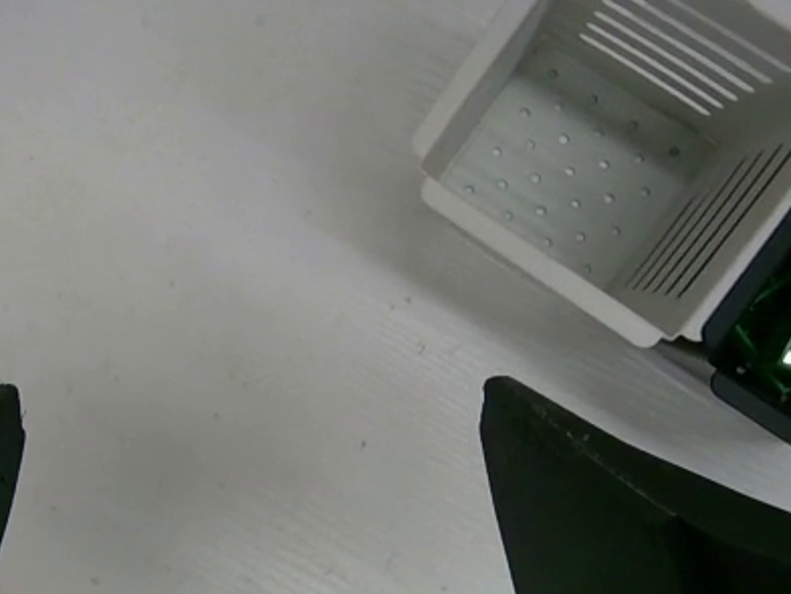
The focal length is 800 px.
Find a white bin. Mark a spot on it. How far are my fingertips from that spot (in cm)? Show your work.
Where the fingertips would meet: pixel (250, 398), depth ≈ 14.9 cm
White bin: pixel (644, 108), depth ≈ 28.3 cm
Forward = object depth − fingertip depth = 28.3 − 14.9 = 13.4 cm
Right of the fingertips ≈ 13.6 cm
Down from the fingertips ≈ -8.6 cm
Total distance = √(forward² + right² + down²) = √(13.4² + 13.6² + (-8.6)²) = 20.9 cm
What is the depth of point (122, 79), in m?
0.326
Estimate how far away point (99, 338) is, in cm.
33.3
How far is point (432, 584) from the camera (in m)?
0.309
